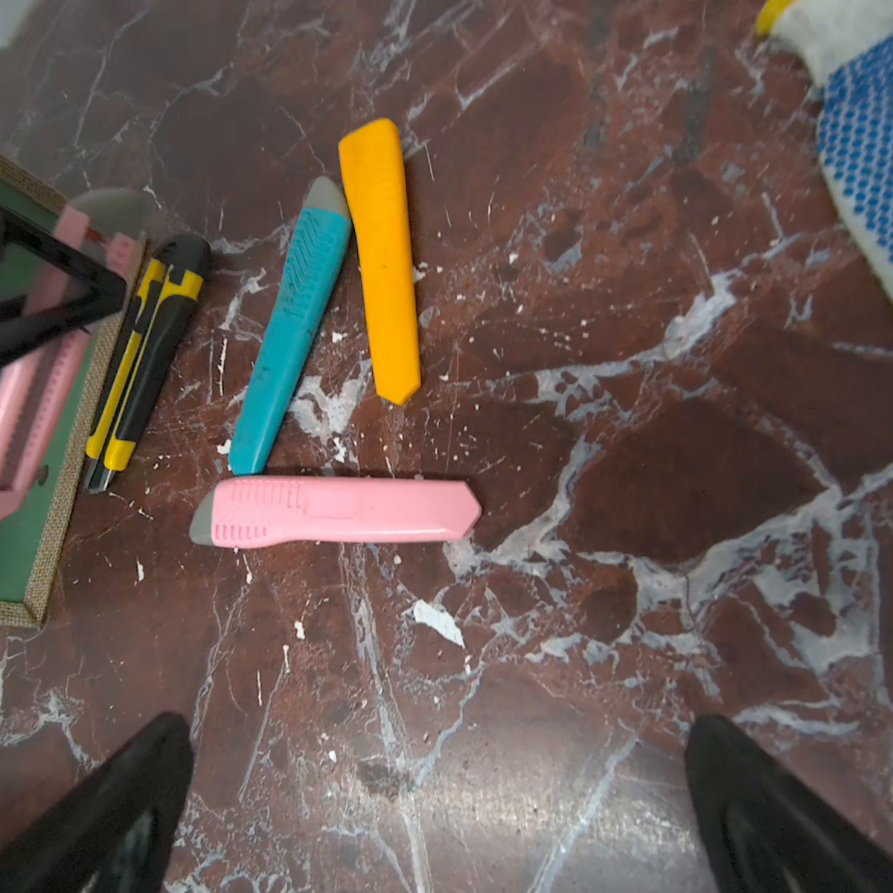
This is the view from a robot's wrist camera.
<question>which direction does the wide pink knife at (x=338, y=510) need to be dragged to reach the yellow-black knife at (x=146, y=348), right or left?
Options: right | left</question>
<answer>left</answer>
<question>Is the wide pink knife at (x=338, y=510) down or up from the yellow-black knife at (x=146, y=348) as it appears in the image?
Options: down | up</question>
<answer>down</answer>
